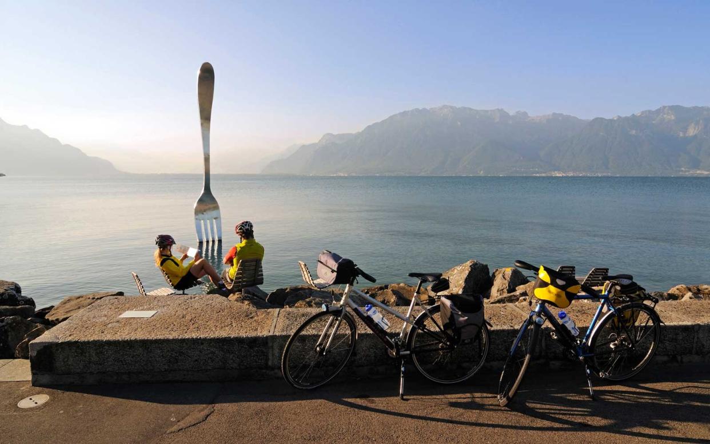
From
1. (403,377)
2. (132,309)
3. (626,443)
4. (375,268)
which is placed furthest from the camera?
(375,268)

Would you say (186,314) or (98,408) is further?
(186,314)

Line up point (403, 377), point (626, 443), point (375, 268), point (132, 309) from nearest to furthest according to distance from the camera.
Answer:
point (626, 443) < point (403, 377) < point (132, 309) < point (375, 268)

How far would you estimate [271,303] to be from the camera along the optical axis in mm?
10789

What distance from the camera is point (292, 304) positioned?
31.9 feet

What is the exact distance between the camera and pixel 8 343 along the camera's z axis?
5668mm

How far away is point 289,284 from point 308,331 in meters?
11.7

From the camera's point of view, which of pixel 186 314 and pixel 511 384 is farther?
pixel 186 314

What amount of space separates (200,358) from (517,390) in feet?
9.38

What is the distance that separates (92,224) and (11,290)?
2622cm

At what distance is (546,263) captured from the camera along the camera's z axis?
1961 centimetres

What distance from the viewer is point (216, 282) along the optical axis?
9.62 meters

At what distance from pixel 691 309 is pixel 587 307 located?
121 cm

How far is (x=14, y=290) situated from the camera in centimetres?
997

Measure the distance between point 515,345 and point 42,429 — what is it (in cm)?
393

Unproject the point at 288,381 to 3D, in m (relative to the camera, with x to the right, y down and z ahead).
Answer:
(-0.60, 1.45, 4.35)

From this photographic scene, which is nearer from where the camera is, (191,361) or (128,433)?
(128,433)

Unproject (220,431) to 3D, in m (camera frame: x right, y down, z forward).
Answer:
(-1.06, 1.64, 3.75)

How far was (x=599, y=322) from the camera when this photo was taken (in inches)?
178

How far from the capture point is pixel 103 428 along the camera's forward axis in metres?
3.75

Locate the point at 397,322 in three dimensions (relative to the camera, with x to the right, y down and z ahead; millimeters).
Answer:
(430, 1034, 4902)

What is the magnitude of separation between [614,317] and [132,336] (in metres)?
4.57

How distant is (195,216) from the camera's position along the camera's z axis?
21.5m
